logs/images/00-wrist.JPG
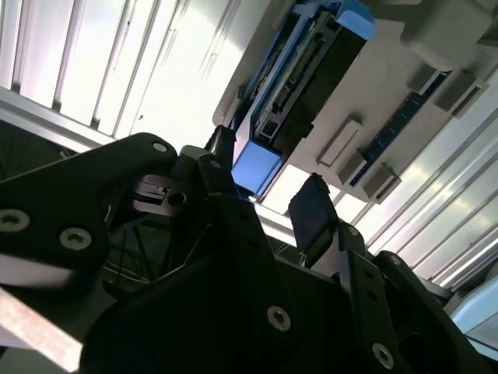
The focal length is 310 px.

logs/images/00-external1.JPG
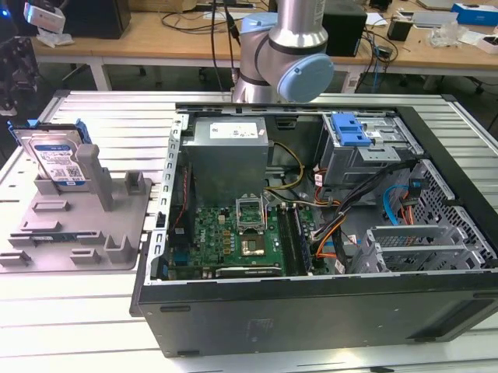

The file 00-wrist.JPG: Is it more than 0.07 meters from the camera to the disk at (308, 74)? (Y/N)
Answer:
Y
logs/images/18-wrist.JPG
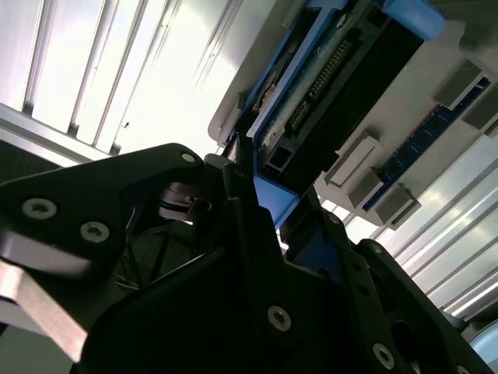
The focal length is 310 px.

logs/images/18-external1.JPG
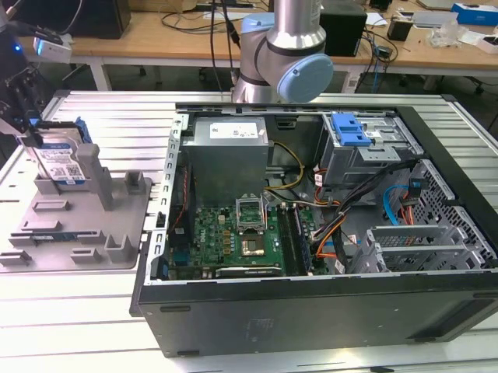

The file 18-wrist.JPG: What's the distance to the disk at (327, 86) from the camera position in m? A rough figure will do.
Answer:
0.11
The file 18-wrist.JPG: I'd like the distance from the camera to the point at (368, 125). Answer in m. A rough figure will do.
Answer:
0.26
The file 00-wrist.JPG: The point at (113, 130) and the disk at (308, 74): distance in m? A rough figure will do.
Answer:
0.25
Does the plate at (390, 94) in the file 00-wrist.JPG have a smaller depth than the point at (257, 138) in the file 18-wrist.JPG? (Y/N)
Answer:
N
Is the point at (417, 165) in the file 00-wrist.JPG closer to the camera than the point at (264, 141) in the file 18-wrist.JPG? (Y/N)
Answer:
N
